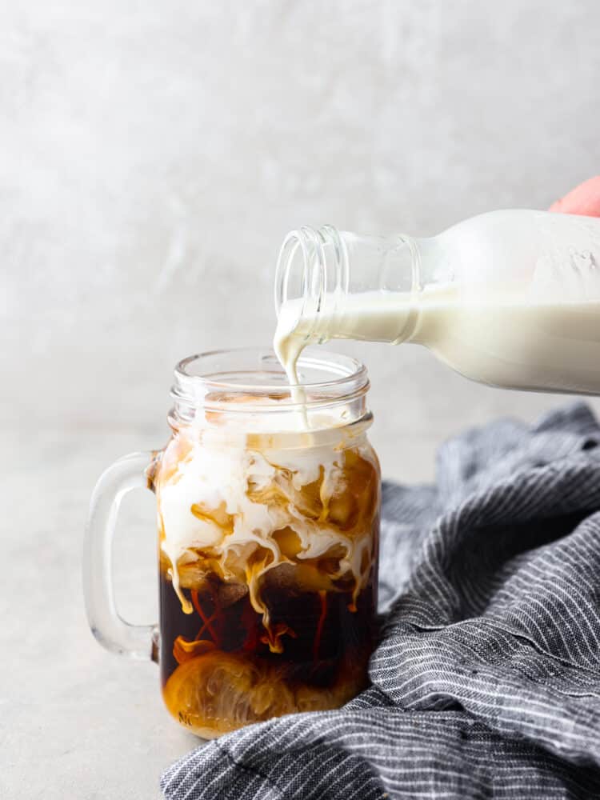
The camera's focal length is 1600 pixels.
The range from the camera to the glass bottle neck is 21.1 inches.
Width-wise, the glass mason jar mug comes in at 3.8 inches.
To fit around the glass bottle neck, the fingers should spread 1.4 inches.
